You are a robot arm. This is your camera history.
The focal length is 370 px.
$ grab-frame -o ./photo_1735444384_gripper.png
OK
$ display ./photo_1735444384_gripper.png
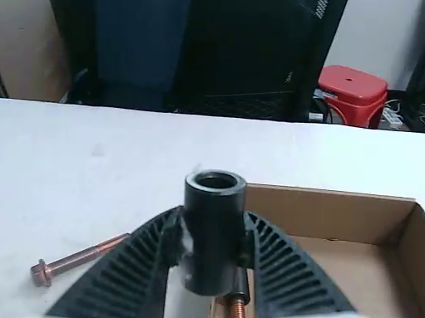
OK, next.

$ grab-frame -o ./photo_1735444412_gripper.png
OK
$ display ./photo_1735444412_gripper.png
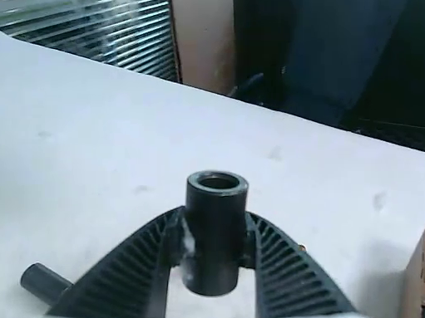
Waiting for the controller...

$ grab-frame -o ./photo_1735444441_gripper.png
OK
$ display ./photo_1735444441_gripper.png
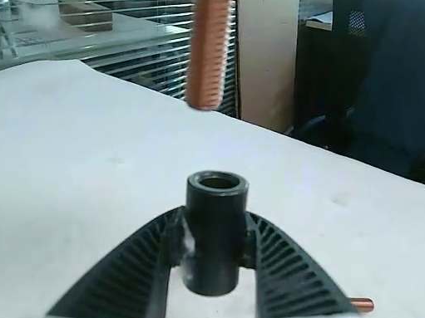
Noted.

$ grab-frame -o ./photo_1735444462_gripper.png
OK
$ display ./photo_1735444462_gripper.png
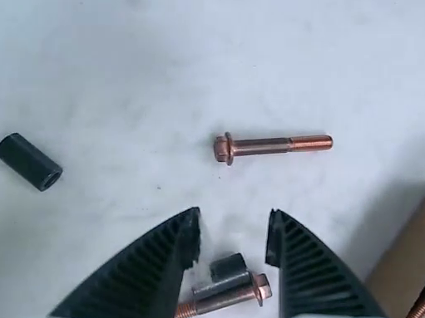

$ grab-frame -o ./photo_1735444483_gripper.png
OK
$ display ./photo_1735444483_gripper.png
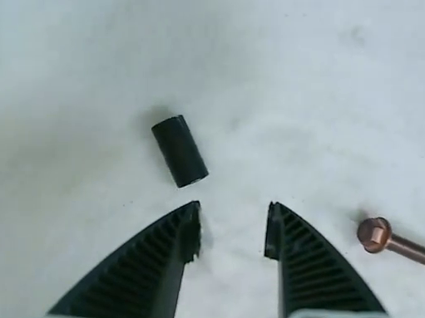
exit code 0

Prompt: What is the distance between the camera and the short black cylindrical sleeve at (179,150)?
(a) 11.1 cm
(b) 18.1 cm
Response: (b)

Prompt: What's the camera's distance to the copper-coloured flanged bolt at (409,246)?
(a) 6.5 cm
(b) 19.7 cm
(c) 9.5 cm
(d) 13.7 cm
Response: (b)

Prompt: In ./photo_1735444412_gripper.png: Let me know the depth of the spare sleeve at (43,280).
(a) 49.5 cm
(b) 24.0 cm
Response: (b)

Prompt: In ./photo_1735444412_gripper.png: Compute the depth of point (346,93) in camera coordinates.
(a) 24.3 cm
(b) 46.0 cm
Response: (b)

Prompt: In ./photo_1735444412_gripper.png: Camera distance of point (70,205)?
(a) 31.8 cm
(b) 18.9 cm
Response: (a)

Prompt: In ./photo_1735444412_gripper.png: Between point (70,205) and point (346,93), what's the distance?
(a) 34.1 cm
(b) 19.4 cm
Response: (a)

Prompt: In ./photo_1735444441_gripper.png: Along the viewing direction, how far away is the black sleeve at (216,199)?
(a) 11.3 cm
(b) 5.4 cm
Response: (a)

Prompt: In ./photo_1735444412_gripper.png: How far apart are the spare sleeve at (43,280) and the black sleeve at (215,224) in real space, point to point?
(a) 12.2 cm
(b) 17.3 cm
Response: (b)

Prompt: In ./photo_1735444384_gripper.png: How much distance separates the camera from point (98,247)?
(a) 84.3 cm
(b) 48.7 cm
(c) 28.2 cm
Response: (c)

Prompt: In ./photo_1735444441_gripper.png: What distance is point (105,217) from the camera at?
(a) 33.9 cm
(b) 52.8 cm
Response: (a)

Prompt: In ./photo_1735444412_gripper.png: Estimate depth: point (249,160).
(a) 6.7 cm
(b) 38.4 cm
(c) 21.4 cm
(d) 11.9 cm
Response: (b)

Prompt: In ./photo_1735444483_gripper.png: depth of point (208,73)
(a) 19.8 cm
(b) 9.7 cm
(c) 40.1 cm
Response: (a)

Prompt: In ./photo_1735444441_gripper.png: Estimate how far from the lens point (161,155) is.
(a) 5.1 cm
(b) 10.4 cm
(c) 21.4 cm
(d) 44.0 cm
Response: (d)

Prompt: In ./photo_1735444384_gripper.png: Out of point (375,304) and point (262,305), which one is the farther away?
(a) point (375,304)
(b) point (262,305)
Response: (a)

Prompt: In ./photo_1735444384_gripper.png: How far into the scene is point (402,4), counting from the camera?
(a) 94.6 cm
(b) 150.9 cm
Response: (b)

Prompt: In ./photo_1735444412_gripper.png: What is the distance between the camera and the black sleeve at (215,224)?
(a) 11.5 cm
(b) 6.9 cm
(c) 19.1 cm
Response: (a)

